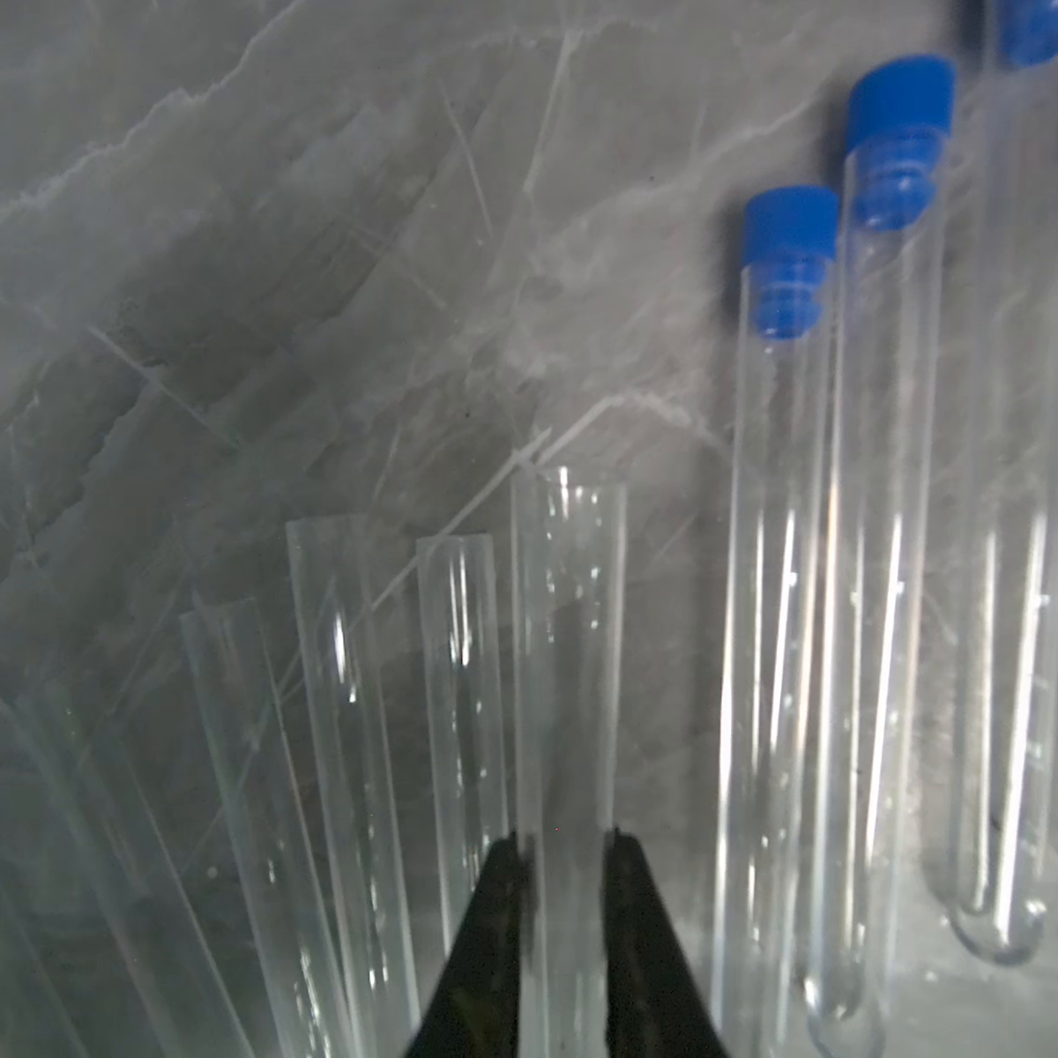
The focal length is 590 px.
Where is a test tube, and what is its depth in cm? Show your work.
Position in the image: (789, 288)
Edge pixels: (725, 619), (812, 624)
Span in the image = √((812 - 725)² + (624 - 619)²) = 87 px
True span ≈ 1.6 cm
Distance from the camera = focal length × true span / span in the image = 590 × 1.6 / 87 = 10.9 cm
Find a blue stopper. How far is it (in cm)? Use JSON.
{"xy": [900, 108], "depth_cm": 9.3}
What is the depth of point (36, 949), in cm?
15.9
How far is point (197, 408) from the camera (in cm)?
13.9
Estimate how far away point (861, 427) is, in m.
0.11
